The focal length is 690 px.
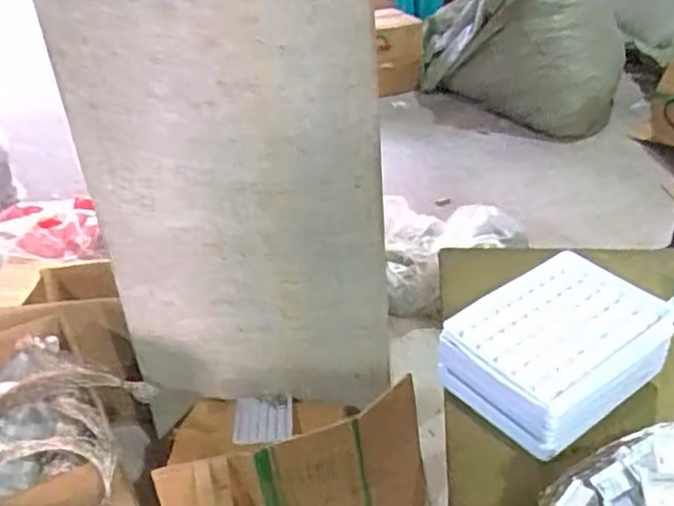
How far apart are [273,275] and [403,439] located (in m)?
0.342

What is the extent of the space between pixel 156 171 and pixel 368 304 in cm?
40.9

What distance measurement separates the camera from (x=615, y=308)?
1.505ft

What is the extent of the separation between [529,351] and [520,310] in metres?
0.036

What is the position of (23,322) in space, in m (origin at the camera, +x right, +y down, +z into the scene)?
(-0.544, 0.121, 1.232)

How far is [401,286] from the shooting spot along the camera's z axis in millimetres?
1630

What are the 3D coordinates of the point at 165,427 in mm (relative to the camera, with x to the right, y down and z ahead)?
(-315, 321, 1295)

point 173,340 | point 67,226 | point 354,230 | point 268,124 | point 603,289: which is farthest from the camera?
point 67,226

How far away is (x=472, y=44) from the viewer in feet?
8.164

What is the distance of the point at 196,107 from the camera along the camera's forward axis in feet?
3.069

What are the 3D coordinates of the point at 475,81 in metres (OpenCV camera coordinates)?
(0.536, -0.663, 2.650)

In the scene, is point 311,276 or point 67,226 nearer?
point 311,276

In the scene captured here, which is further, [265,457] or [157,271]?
[157,271]

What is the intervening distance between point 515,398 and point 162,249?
31.05 inches

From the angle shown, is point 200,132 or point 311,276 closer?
point 200,132

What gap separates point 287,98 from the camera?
36.66 inches

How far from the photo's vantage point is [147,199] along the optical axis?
103.7 cm

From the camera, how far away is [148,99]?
0.937 meters

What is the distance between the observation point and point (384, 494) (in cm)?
116.8

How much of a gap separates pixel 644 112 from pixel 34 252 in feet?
7.376

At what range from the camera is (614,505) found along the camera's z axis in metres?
0.341

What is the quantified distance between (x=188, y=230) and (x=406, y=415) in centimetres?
45.0

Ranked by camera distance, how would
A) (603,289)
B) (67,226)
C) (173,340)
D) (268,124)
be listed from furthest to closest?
(67,226), (173,340), (268,124), (603,289)
